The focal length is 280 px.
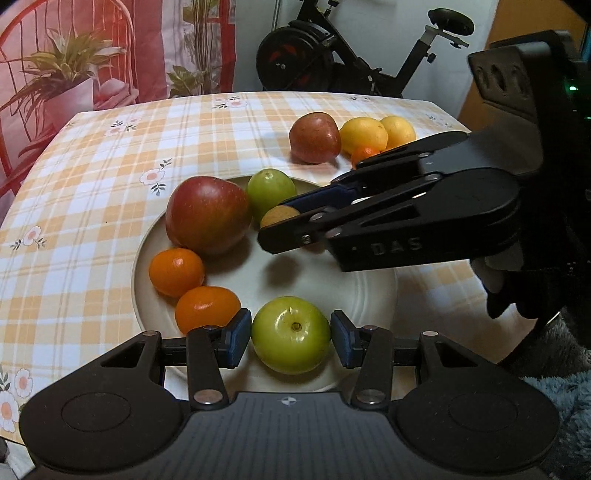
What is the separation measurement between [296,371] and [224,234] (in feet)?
0.344

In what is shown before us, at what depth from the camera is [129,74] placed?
0.523 m

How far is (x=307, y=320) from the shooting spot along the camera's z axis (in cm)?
14.3

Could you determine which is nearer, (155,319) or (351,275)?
(155,319)

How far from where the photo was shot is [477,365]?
63 millimetres

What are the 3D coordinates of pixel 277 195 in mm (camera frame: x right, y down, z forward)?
(-9, -44, 218)

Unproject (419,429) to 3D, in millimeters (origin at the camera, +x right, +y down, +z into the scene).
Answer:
(28, 38, 45)

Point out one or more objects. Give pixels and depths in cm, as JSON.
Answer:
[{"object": "exercise bike", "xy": [332, 51], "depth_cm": 110.1}, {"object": "white plate", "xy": [332, 284], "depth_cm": 21.5}, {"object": "red apple", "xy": [209, 213], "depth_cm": 18.2}, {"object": "checked tablecloth", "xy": [110, 177], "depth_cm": 27.9}]

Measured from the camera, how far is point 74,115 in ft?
1.376

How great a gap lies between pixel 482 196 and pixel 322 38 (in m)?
1.380

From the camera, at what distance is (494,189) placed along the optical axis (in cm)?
8.3

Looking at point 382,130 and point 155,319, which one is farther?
point 382,130

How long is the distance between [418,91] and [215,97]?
1.266m

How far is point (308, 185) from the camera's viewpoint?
0.253 metres

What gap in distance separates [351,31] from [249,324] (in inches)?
65.01

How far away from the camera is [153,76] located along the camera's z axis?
60.7 cm

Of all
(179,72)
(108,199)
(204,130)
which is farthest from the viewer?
(179,72)

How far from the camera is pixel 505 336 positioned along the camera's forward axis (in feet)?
0.656
